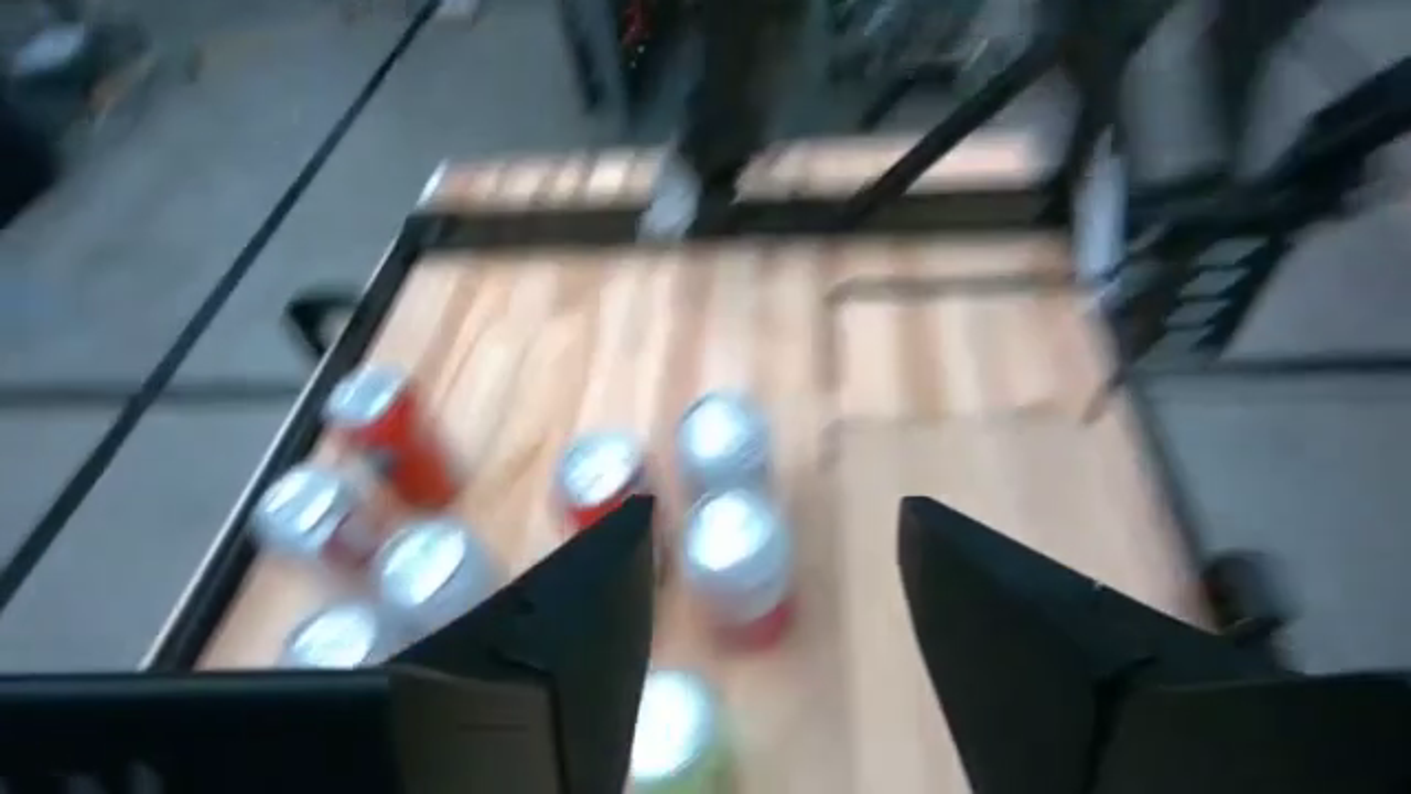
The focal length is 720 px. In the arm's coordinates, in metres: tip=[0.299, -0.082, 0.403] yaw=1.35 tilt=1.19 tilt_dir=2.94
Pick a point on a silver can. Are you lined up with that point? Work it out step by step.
Silver can: at (437, 574)
Going straight down, the gripper lands: below the image
Gap right in the image ≈ -0.192 m
Gap up in the image ≈ 0.178 m
Image right, in the arm's axes = (cos(yaw), sin(yaw)) = (cos(1.35), sin(1.35)) = (0.219, 0.976)
Image up, in the arm's axes = (-sin(yaw), cos(yaw)) = (-0.976, 0.219)
Move = gap right × image right + gap up × image up = -0.192 × (0.219, 0.976) + 0.178 × (-0.976, 0.219) = (-0.216, -0.148) m
New position = tip + move = (0.299, -0.082) + (-0.216, -0.148) = (0.083, -0.230) m
Length of the move = √((-0.216)² + (-0.148)²) = 0.262 m
Lined up (within 0.02 m)? 0.262 ≥ 0.02, so no
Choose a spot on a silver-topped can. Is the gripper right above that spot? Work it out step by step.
Silver-topped can: at (311, 519)
Going straight down, the gripper lands: below the image
Gap right in the image ≈ -0.285 m
Gap up in the image ≈ 0.221 m
Image right, in the arm's axes = (cos(yaw), sin(yaw)) = (cos(1.35), sin(1.35)) = (0.219, 0.976)
Image up, in the arm's axes = (-sin(yaw), cos(yaw)) = (-0.976, 0.219)
Move = gap right × image right + gap up × image up = -0.285 × (0.219, 0.976) + 0.221 × (-0.976, 0.219) = (-0.278, -0.230) m
New position = tip + move = (0.299, -0.082) + (-0.278, -0.230) = (0.021, -0.312) m
Length of the move = √((-0.278)² + (-0.230)²) = 0.361 m
Lined up (within 0.02 m)? 0.361 ≥ 0.02, so no
